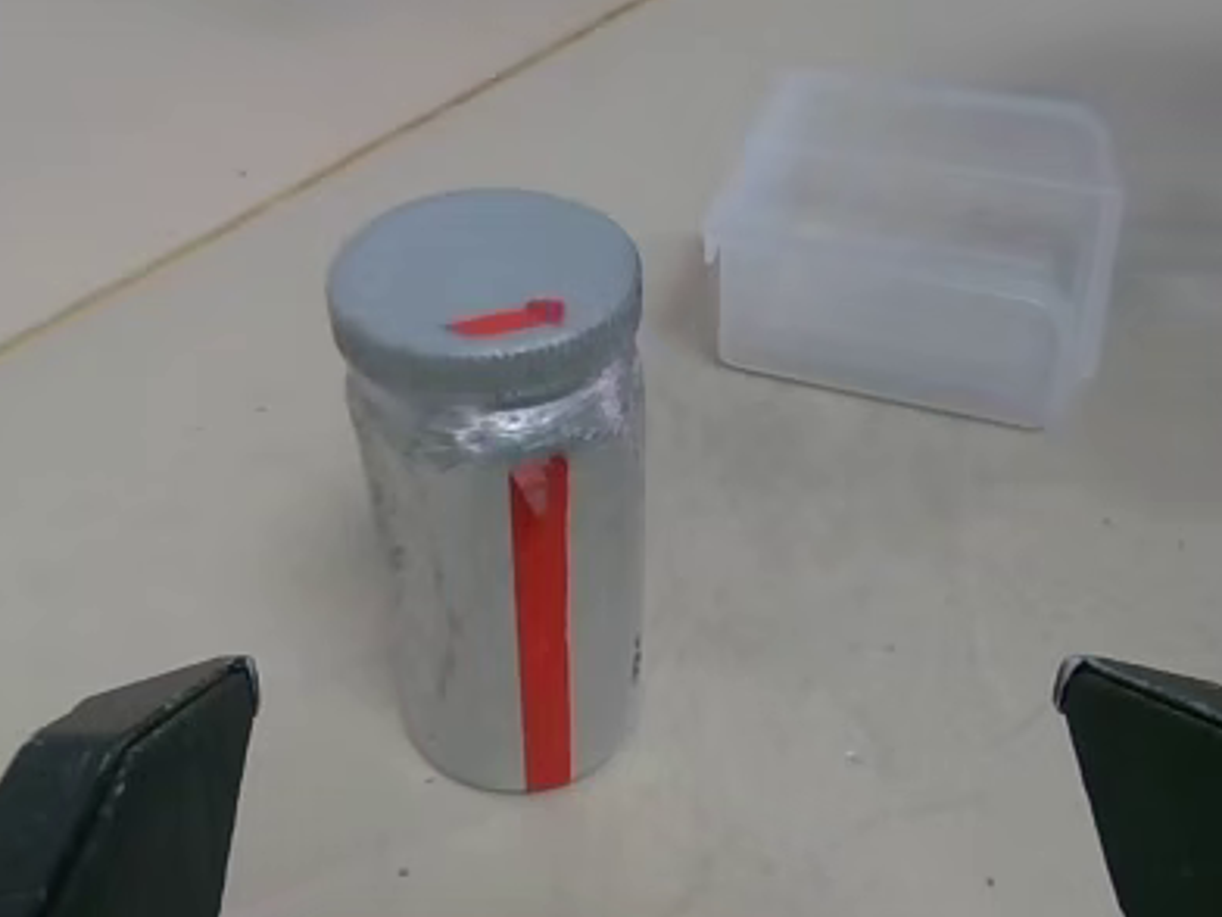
Operator: Not the length, the width: how wide is the grey lid @ 466,254? I need it in mm.
Robot: About 48 millimeters
Operator: i need the depth for the grey lid @ 466,254
I need it in mm.
Robot: About 193 millimeters
